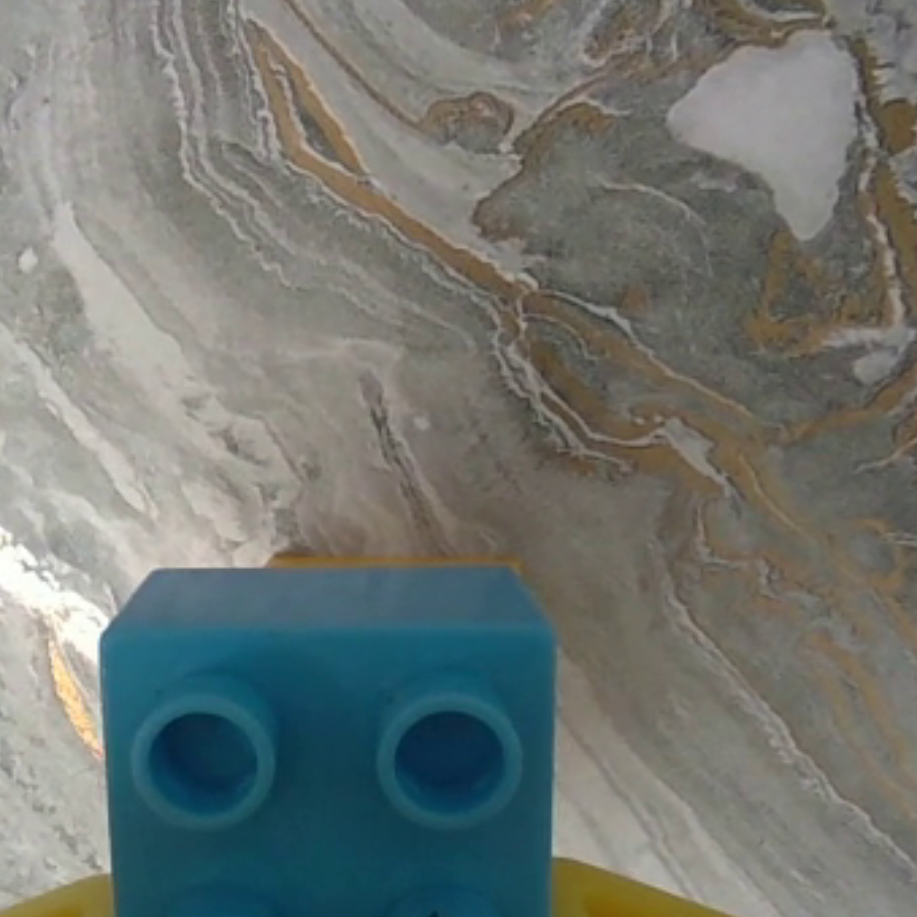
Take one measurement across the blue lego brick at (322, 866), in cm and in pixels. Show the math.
True size ≈ 3.1 cm
Opposite edges: (114, 866), (550, 866)
Apparent size = 550 − 114 = 436 px
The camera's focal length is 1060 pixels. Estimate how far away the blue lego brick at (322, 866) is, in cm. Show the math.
Distance = focal length × true size ÷ apparent size = 1060 × 3.1 ÷ 436 = 7.5 cm
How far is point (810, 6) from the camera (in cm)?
11.3
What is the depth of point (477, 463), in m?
0.130
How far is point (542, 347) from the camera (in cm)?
12.5
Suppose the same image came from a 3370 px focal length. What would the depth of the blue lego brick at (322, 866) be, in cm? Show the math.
Distance = focal length × true size ÷ apparent size = 3370 × 3.1 ÷ 436 = 24.0 cm
